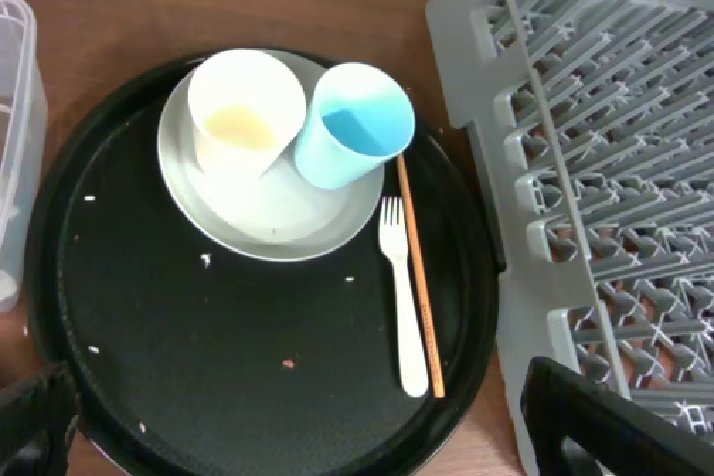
Question: Which of the round black tray at (204, 349) and the cream cup at (242, 108) is the more distant one from the gripper's fingertips?
Answer: The cream cup

Question: State whether the fingertips appear to the right or left of the white fork at (407, 306) in the image.
Answer: Left

Question: Is the pale plate at (274, 214) within 400 millimetres of the gripper's fingertips by straight-line distance? Return a boolean.
Answer: True

Question: Does the gripper have to shift right to be in line with the light blue cup at (349, 126), which stays put? Return a boolean.
Answer: True

Question: Moving 400 millimetres along the pointing direction, do the gripper's fingertips undershoot the white fork at (407, 306)? Return a boolean.
Answer: False

Question: To reach the round black tray at (204, 349) in this image, which way should the light blue cup at (349, 126) go vertically?
Answer: Down

